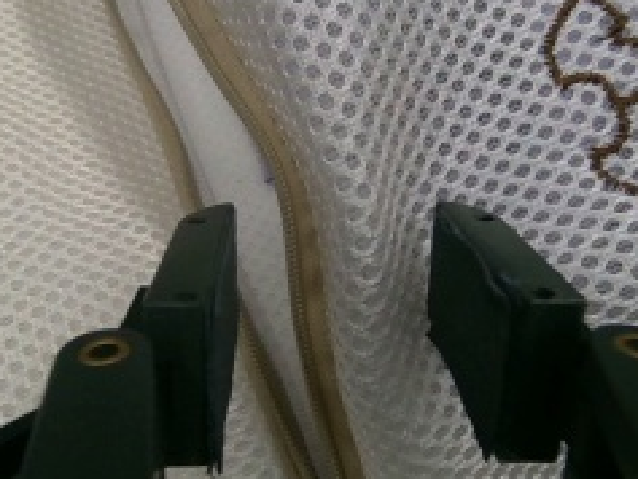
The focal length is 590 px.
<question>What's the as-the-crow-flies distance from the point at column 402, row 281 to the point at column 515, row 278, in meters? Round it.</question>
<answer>0.05</answer>
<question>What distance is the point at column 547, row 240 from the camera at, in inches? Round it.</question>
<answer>6</answer>
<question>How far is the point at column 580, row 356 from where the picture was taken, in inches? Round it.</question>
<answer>3</answer>
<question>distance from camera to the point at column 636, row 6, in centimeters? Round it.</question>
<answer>15</answer>
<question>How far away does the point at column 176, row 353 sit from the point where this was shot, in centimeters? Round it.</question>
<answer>7</answer>
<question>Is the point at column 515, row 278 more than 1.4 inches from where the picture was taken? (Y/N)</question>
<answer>Y.</answer>
